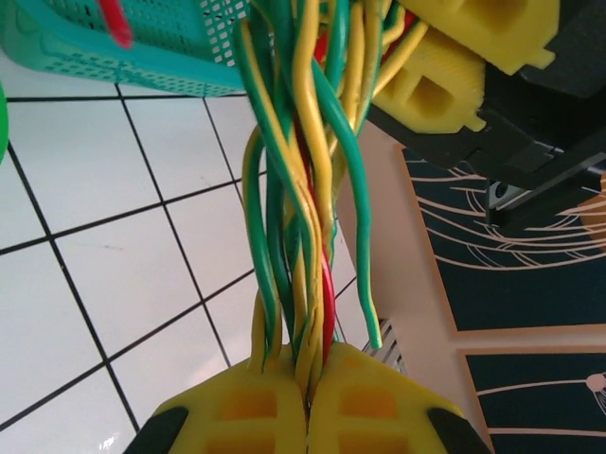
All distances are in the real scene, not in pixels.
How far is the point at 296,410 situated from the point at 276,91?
54mm

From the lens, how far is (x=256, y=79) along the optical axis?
61 millimetres

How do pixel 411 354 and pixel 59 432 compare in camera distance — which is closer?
pixel 59 432

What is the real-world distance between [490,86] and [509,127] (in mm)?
10

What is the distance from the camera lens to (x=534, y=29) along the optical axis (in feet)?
0.213

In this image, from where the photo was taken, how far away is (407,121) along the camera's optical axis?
9.6 cm

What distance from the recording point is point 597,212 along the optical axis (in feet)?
1.523

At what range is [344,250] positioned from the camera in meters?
0.591

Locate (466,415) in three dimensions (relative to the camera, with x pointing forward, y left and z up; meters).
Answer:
(0.644, -0.286, -0.324)

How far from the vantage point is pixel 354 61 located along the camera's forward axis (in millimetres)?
67

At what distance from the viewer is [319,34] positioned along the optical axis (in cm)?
6.7

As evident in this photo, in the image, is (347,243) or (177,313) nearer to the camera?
(177,313)

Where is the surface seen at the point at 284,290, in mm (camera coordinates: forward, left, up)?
(76, 3, -12)

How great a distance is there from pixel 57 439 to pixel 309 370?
25.7 centimetres

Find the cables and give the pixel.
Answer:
[303,218]

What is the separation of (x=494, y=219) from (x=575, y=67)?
6.4 centimetres

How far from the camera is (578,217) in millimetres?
477

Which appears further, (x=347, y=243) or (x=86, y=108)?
(x=347, y=243)
